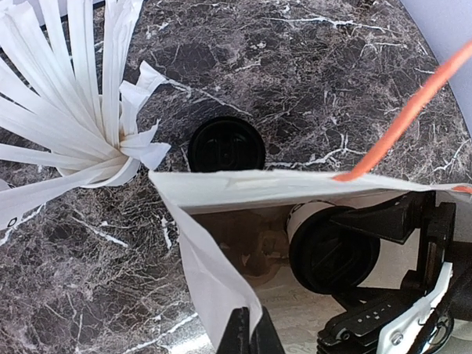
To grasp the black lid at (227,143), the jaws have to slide left.
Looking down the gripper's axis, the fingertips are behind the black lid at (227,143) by 248 millimetres.
